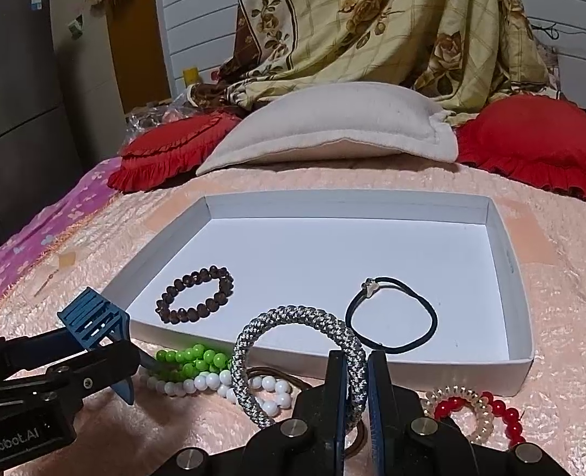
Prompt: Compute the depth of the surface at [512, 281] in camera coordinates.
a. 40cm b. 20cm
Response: b

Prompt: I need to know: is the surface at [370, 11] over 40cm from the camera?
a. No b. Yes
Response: b

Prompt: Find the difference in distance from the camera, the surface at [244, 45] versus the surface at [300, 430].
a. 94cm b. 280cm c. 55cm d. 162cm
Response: a

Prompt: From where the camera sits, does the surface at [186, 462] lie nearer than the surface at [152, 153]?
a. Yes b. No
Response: a

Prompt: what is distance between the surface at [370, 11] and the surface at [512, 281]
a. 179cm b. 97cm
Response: b

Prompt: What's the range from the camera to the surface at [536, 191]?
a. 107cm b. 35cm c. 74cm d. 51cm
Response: b

